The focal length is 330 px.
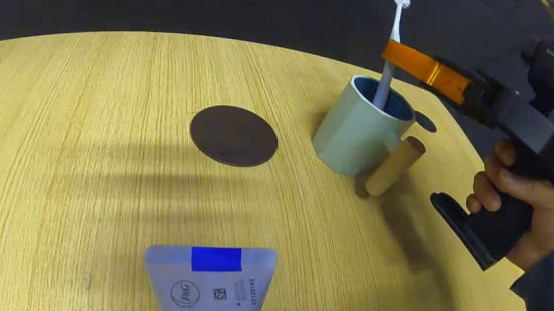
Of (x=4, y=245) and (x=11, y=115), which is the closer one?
(x=4, y=245)

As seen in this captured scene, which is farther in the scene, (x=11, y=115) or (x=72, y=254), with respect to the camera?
(x=11, y=115)

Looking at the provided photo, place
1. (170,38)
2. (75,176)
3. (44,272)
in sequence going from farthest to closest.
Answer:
(170,38) → (75,176) → (44,272)

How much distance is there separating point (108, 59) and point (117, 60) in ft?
0.044

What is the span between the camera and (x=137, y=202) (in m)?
0.239

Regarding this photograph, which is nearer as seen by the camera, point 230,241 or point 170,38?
point 230,241

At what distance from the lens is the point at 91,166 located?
0.822 feet

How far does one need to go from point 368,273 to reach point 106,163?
0.872ft

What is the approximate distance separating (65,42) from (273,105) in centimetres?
33.4

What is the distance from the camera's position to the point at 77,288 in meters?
0.171

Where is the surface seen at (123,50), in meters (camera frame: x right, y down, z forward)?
(-0.201, -0.183, 0.402)

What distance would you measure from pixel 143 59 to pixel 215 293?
1.316 feet

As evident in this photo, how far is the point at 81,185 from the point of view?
23.4cm

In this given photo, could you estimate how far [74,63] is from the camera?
1.171 feet

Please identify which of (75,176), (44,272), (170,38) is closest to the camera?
(44,272)

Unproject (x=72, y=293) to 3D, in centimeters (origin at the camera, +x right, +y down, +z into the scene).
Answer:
(-13.9, 10.3, 16.7)

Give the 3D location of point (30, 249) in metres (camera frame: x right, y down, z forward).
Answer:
(-0.183, 0.071, 0.178)

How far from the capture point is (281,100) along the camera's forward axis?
0.409 m

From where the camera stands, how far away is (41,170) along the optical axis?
0.231 meters

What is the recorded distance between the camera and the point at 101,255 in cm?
19.6

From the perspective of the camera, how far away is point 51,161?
241mm

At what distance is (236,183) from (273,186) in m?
0.036

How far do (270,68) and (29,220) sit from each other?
386mm
